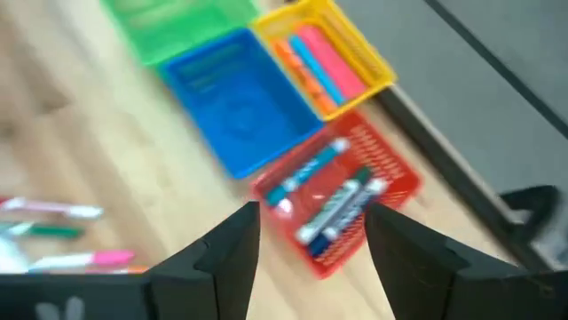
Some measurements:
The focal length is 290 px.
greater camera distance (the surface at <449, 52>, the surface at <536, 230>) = the surface at <449, 52>
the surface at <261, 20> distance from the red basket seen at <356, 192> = 9.1 inches
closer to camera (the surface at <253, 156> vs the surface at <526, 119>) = the surface at <253, 156>
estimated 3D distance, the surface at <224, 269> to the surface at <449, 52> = 73.0 inches
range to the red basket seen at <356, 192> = 13.1 inches
